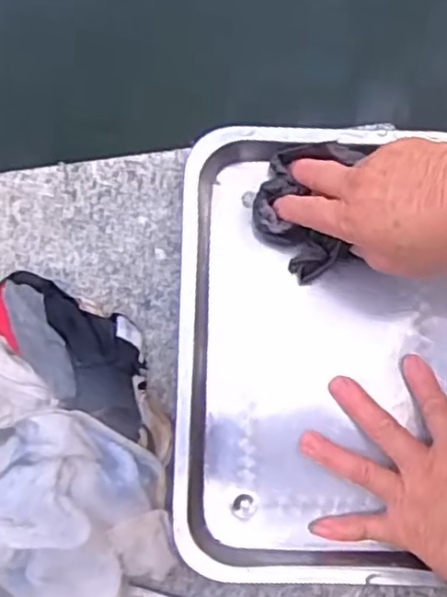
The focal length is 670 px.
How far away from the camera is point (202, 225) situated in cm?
49.5

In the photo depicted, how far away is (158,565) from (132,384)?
116 millimetres

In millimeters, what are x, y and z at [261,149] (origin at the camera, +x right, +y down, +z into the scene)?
(28, -108, 494)

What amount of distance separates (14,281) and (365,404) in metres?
0.255

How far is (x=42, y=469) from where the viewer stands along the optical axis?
0.393 metres

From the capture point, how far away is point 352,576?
42.3 cm

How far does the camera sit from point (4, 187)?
512 mm

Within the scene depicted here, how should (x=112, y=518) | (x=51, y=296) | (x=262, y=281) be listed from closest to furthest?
(x=112, y=518) < (x=51, y=296) < (x=262, y=281)

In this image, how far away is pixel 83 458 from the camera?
0.400 m

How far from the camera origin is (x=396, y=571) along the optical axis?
1.377 ft

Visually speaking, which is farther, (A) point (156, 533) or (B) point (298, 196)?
(B) point (298, 196)

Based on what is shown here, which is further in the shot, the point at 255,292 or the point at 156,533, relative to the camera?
the point at 255,292

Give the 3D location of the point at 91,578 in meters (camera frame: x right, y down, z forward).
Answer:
(-0.084, 0.177, 0.412)

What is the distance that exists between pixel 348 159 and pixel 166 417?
0.224 metres

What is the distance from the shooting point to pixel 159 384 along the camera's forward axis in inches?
18.61

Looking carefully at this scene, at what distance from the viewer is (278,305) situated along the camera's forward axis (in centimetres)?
77.6

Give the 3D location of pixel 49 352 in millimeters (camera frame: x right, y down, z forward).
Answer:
(-110, 35, 425)

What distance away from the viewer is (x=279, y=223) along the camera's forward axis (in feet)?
1.547

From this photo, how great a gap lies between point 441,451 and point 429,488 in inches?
1.00

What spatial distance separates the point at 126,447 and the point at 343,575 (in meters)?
0.166

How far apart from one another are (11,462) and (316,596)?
8.66 inches

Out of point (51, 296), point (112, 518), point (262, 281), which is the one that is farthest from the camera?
point (262, 281)

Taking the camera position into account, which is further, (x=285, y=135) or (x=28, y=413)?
(x=285, y=135)
